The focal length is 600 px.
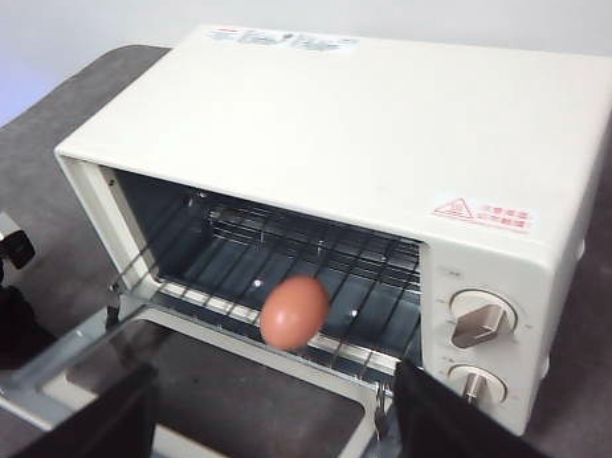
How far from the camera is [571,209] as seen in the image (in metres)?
0.322

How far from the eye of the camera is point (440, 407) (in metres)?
0.099

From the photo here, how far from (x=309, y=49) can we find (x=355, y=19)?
1.064 ft

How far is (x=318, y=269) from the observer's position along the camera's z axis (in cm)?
54.7

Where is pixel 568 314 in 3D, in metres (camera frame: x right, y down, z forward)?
(0.219, 0.072, 0.512)

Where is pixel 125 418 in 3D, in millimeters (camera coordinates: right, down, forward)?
(-30, 31, 97)

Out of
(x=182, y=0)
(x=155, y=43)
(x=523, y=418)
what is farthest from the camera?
(x=155, y=43)

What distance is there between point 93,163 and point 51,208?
0.336 m

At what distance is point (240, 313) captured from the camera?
501mm

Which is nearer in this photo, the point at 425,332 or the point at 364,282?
the point at 425,332

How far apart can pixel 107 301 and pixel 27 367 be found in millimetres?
144

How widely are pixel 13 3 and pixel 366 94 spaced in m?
0.901

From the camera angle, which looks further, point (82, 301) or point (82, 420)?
point (82, 301)

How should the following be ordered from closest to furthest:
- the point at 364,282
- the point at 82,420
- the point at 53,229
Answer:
the point at 82,420
the point at 364,282
the point at 53,229

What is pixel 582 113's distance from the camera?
1.246 feet

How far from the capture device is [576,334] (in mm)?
497

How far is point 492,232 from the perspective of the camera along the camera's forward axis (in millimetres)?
316

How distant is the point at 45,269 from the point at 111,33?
20.42 inches

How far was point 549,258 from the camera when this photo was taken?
30.0 centimetres

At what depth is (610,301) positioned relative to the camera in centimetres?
51.7

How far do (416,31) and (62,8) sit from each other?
62.3cm

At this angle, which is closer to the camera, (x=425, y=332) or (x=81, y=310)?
(x=425, y=332)

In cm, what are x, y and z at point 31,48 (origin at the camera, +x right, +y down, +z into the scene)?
(-52.3, -34.5, 112.2)
